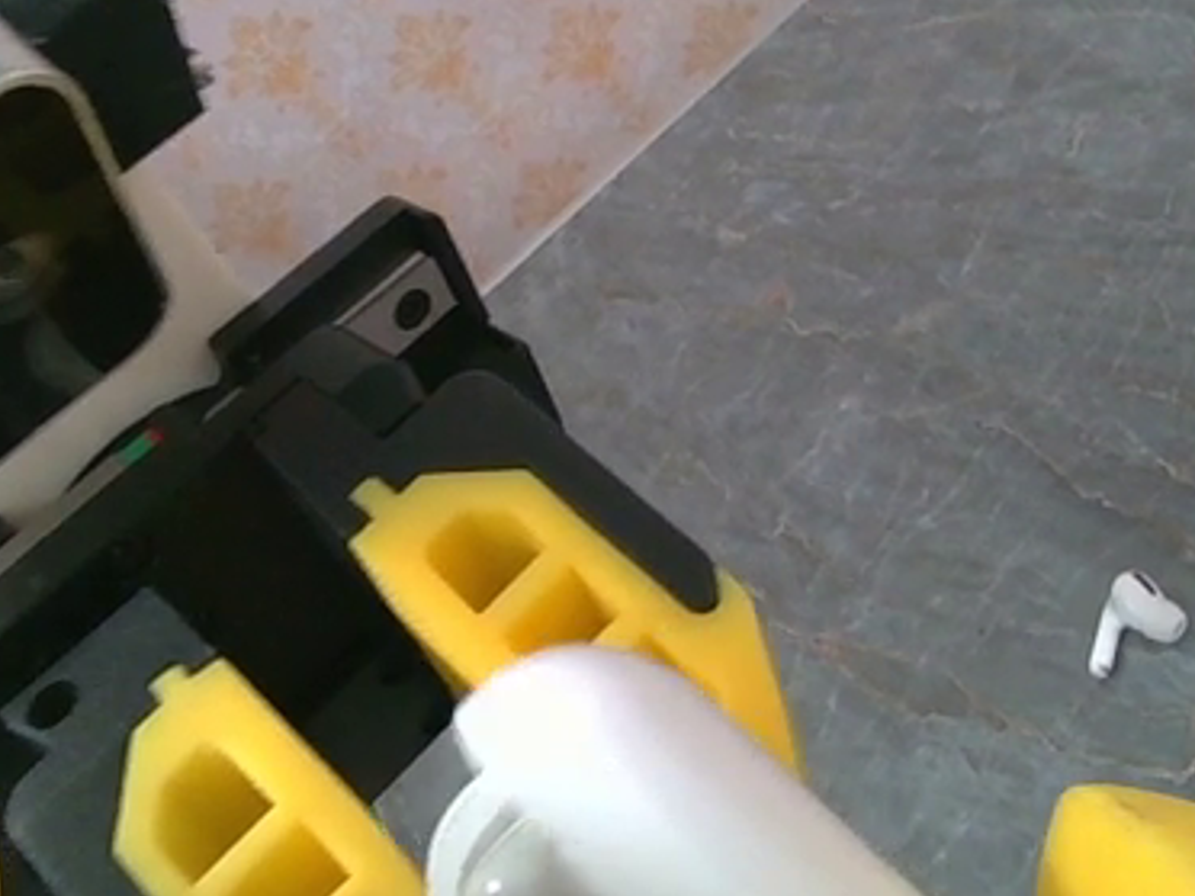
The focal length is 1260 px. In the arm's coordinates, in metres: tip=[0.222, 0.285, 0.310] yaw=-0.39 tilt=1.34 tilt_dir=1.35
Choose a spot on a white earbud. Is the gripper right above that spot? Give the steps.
White earbud: pixel (1135, 605)
Where the gripper would land: (580, 887)
Error right in the picture ≈ 0.029 m
Error up in the picture ≈ 0.182 m
Picture right, in the arm's axes = (cos(yaw), sin(yaw)) = (cos(-0.39), sin(-0.39)) = (0.925, -0.380)
Picture up, in the arm's axes = (-sin(yaw), cos(yaw)) = (0.380, 0.925)
Move = error right · picture right + error up · picture up = 0.029 · (0.925, -0.380) + 0.182 · (0.380, 0.925) = (0.096, 0.157) m
Goal = tip + move = (0.222, 0.285) + (0.096, 0.157) = (0.318, 0.442) m
Length of the move = √(0.096² + 0.157²) = 0.184 m
Lined up (within 0.02 m)? 0.184 ≥ 0.02, so no
